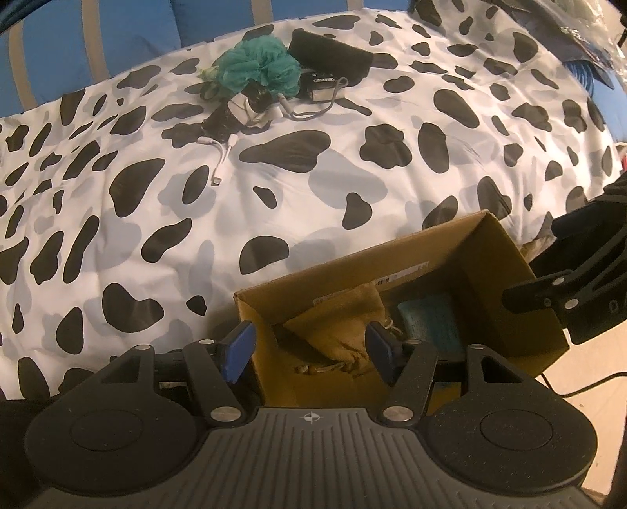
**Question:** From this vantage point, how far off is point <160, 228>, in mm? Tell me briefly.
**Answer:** In camera coordinates, point <160, 228> has a depth of 274 mm.

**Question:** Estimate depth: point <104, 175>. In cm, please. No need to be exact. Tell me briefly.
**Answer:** Along the camera's viewing axis, point <104, 175> is 31 cm out.

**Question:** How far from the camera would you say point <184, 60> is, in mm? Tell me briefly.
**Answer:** The camera is separated from point <184, 60> by 473 mm.

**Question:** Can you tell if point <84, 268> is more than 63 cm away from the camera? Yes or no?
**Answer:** no

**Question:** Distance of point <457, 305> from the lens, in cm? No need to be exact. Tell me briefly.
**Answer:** The camera sees point <457, 305> at a depth of 33 cm.

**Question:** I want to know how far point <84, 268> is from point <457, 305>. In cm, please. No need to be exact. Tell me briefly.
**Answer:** The estimated distance from point <457, 305> to point <84, 268> is 45 cm.

